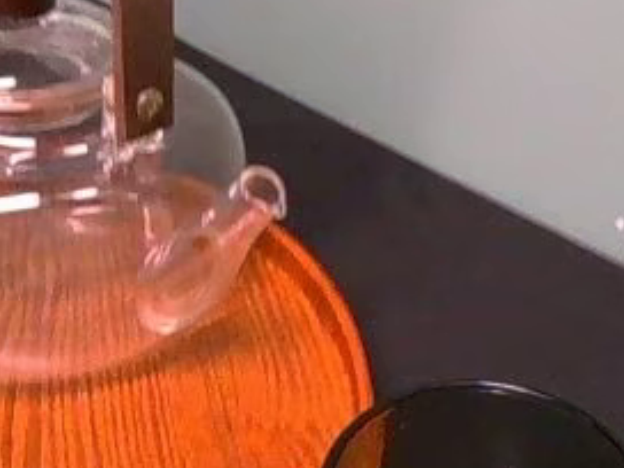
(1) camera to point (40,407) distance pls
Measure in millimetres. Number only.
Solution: 301
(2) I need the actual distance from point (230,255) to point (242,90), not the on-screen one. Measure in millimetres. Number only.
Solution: 269
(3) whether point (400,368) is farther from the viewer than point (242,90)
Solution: no
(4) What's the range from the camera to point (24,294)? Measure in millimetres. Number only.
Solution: 284
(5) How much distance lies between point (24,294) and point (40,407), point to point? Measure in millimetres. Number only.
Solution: 40
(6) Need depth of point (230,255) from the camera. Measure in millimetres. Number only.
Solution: 291
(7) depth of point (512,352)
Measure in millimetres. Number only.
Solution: 340
